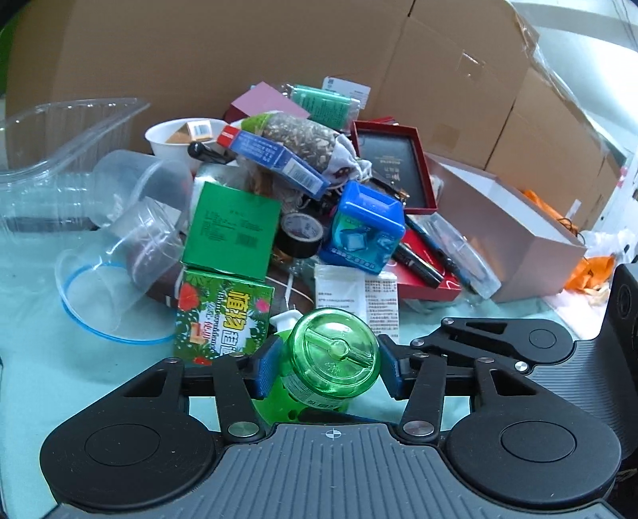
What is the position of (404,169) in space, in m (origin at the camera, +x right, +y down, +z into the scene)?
(0.104, -0.142, 0.392)

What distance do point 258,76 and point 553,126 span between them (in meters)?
0.750

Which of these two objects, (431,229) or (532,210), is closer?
(431,229)

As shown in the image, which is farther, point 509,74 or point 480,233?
point 509,74

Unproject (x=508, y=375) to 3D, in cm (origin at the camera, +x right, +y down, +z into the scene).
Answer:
(5.8, 3.4, 8.0)

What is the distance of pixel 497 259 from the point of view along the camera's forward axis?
1.230ft

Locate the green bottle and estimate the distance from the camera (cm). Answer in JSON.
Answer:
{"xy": [333, 359], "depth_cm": 12.3}

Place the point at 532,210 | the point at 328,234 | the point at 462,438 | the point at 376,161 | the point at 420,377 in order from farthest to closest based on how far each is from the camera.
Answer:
the point at 532,210
the point at 376,161
the point at 328,234
the point at 420,377
the point at 462,438

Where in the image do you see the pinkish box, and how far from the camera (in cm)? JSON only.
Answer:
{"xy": [507, 224], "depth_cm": 35.6}

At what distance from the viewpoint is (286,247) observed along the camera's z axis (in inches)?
9.49

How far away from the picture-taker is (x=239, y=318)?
184mm

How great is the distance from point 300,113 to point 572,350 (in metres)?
0.364

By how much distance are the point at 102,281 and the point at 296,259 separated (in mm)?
166

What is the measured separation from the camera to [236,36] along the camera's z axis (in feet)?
1.019

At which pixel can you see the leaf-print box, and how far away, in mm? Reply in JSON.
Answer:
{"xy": [223, 315], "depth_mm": 182}

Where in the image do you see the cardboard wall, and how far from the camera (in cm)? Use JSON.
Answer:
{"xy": [239, 52], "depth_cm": 32.8}

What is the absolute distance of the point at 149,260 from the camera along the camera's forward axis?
0.173 meters

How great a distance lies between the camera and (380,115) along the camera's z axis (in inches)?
18.04

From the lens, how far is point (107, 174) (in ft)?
0.686

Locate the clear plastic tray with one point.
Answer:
(60, 140)

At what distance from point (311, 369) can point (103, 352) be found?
0.524 ft

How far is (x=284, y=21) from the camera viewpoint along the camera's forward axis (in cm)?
31.4
